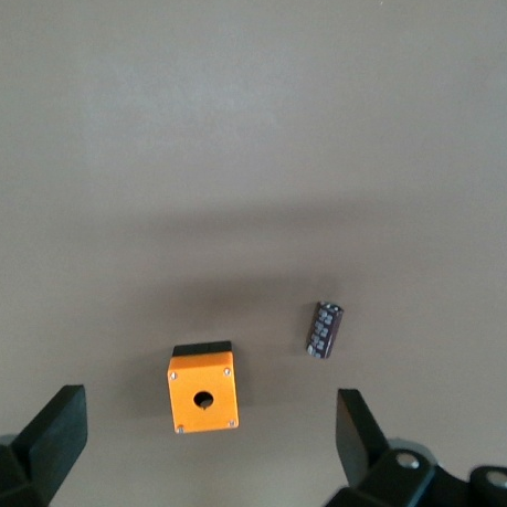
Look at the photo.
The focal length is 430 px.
> Compute the distance from the fingertips to the cylinder. Use m. Digits only.
0.359
